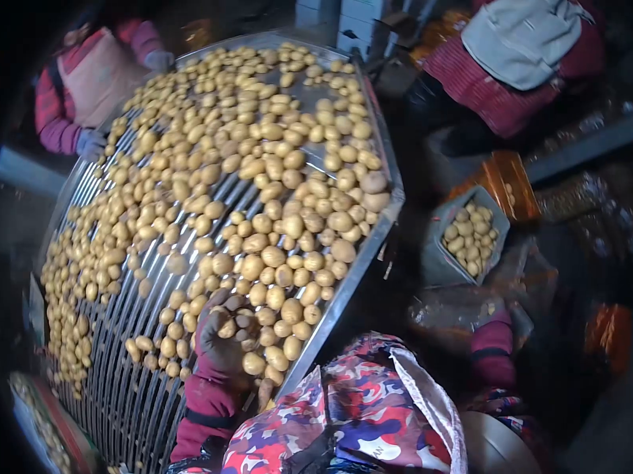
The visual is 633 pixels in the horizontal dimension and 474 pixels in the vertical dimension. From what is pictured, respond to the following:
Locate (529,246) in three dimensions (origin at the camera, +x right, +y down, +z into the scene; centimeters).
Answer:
(78.2, 1.0, 65.0)

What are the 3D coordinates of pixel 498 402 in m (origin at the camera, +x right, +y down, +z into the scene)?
(0.217, 0.201, 0.183)

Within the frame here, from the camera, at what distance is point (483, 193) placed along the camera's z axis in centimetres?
65.4

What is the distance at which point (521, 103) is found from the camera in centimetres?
52.4

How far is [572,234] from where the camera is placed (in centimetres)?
93.3

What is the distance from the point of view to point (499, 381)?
10.82 inches

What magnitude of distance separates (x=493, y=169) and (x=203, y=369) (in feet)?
3.428

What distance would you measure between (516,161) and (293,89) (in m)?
0.905

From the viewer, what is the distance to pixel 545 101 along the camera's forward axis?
18.42 inches

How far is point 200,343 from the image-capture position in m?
0.346

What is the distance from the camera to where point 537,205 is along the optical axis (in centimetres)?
67.7

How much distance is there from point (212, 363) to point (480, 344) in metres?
0.543

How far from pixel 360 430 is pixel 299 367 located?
0.929 ft

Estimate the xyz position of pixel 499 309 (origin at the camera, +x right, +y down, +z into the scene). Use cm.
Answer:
(46.8, 18.1, 47.8)

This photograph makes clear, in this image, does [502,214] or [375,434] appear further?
[502,214]

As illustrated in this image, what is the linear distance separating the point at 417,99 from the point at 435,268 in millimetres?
776

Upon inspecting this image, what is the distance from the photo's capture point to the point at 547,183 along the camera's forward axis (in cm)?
109.9

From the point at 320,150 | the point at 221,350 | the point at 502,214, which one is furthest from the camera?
the point at 502,214

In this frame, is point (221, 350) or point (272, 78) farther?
point (272, 78)

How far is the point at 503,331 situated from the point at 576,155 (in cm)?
132.1

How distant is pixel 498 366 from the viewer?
0.285m

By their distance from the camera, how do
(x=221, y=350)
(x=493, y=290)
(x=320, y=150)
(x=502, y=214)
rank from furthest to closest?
(x=493, y=290) > (x=502, y=214) > (x=320, y=150) > (x=221, y=350)
